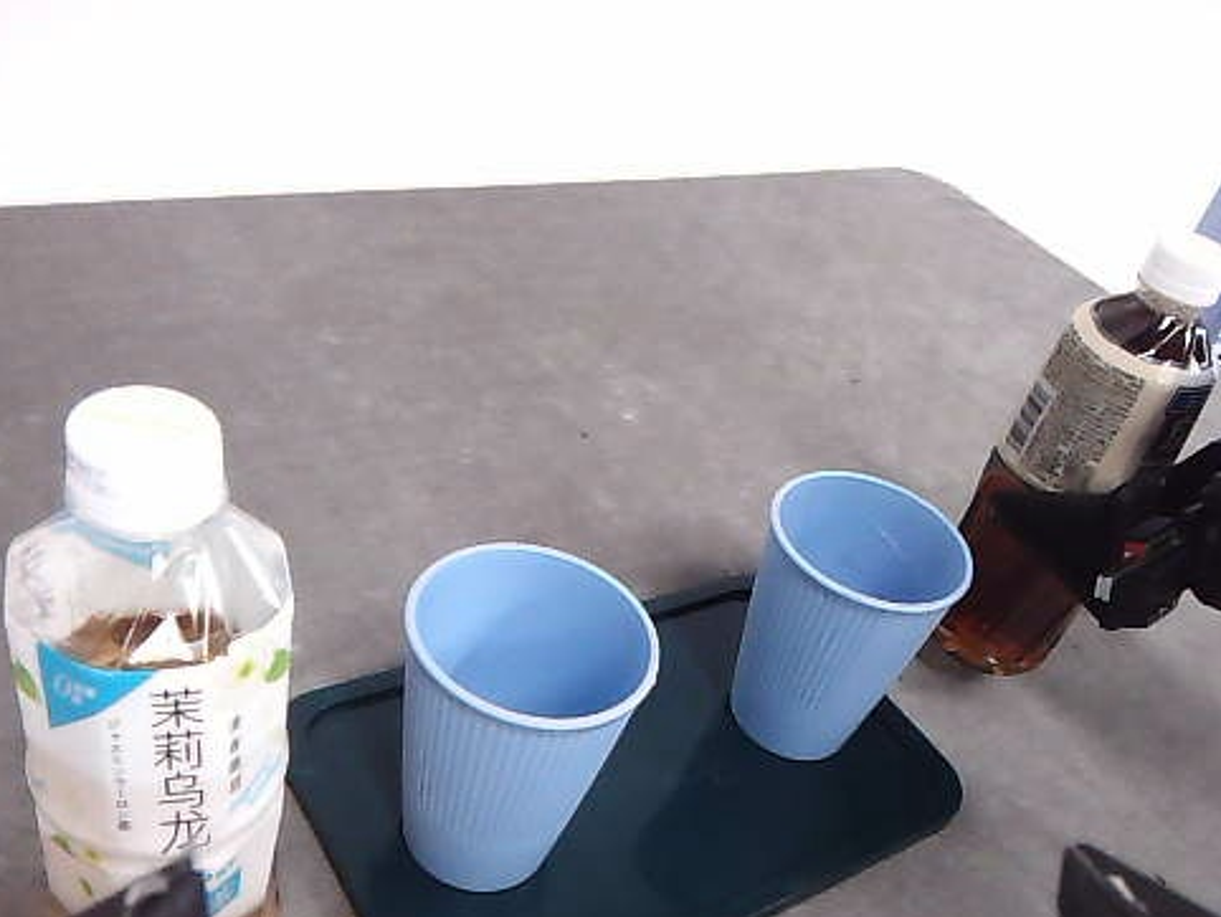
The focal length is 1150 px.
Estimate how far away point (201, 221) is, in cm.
72.6
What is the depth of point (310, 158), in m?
0.773
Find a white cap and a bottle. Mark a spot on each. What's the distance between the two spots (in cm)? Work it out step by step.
White cap: at (143, 442), depth ≈ 23.9 cm
Bottle: at (148, 596), depth ≈ 25.1 cm
Gap in the image plane ≈ 3.2 cm
Depth gap = 25.1 - 23.9 = 1.2 cm
Total distance = sqrt(gap in the image plane^2 + depth gap^2) = sqrt(3.2^2 + 1.2^2) = 3.4 cm
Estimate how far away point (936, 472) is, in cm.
73.3
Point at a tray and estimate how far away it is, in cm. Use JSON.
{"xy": [700, 834], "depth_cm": 46.8}
